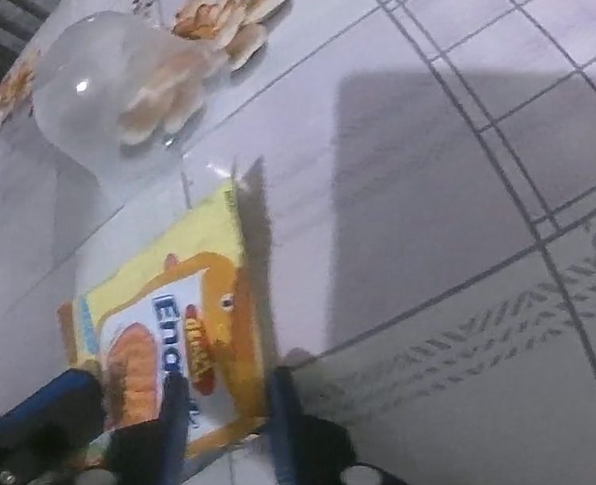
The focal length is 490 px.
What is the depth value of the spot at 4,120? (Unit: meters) roughly 0.442 m
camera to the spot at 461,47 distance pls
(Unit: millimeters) roughly 137 mm
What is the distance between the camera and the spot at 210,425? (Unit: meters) roughly 0.131 m
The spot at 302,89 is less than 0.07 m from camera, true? no
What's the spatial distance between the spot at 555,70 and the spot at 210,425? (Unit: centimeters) roughly 14.0 cm
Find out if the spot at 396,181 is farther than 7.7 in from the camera no
